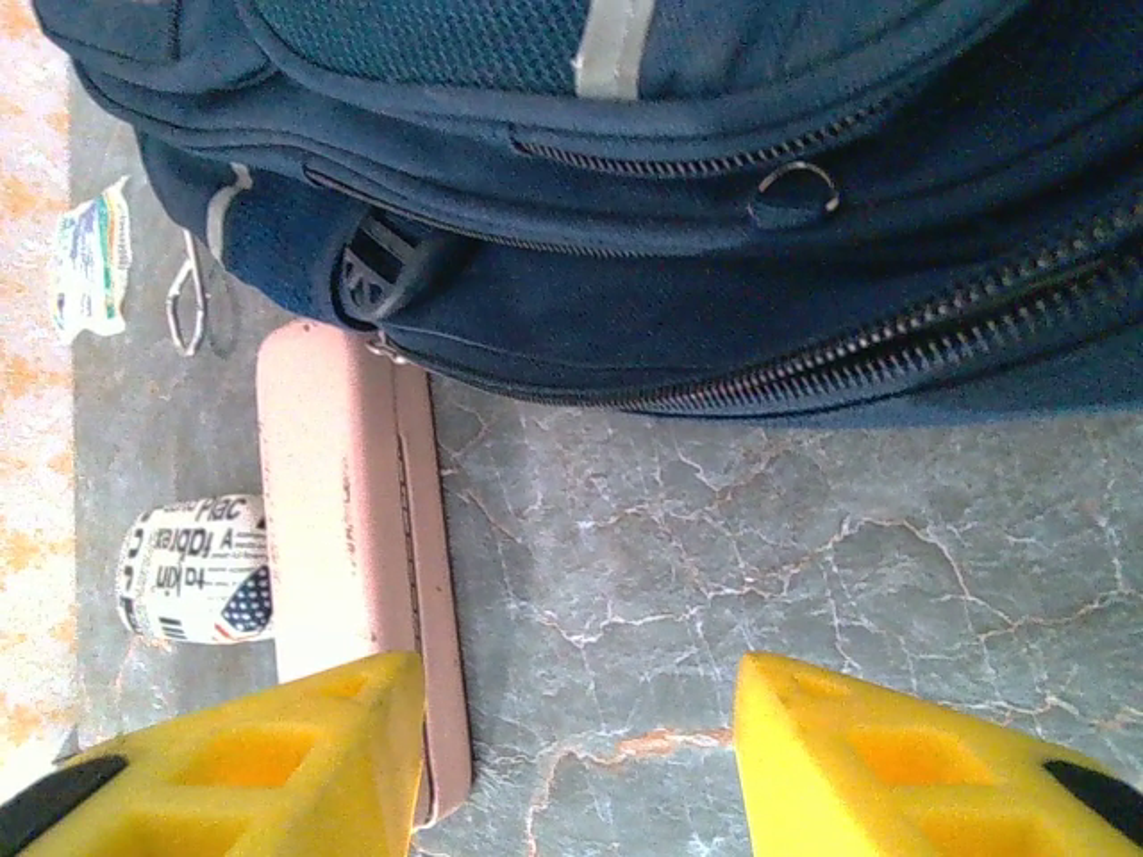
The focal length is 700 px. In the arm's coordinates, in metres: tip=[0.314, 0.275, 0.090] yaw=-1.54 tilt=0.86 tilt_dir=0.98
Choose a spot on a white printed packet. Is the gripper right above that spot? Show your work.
White printed packet: pixel (193, 572)
Spot straight below the gripper: (815, 591)
Gap right in the picture ≈ -0.238 m
Gap up in the picture ≈ -0.025 m (measured in the arm's xy plane; from this camera angle, the point appears above the landing spot)
Picture right, in the arm's axes = (cos(yaw), sin(yaw)) = (cos(-1.54), sin(-1.54)) = (0.031, -1.000)
Picture up, in the arm's axes = (-sin(yaw), cos(yaw)) = (1.000, 0.031)
Move = gap right * picture right + gap up * picture up = -0.238 * (0.031, -1.000) + (-0.025) * (1.000, 0.031) = (-0.032, 0.237) m
New position = tip + move = (0.314, 0.275) + (-0.032, 0.237) = (0.282, 0.512) m
Length of the move = sqrt((-0.032)^2 + 0.237^2) = 0.239 m
Lined up (within 0.02 m)? 0.239 >= 0.02, so no
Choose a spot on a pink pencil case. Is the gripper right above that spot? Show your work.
Pink pencil case: pixel (331, 484)
Spot straight below the gripper: (815, 591)
Gap right in the picture ≈ -0.140 m
Gap up in the picture ≈ 0.016 m
Picture right, in the arm's axes = (cos(yaw), sin(yaw)) = (cos(-1.54), sin(-1.54)) = (0.031, -1.000)
Picture up, in the arm's axes = (-sin(yaw), cos(yaw)) = (1.000, 0.031)
Move = gap right * picture right + gap up * picture up = -0.140 * (0.031, -1.000) + 0.016 * (1.000, 0.031) = (0.012, 0.140) m
New position = tip + move = (0.314, 0.275) + (0.012, 0.140) = (0.326, 0.415) m
Length of the move = sqrt(0.012^2 + 0.140^2) = 0.141 m
Lined up (within 0.02 m)? 0.141 >= 0.02, so no
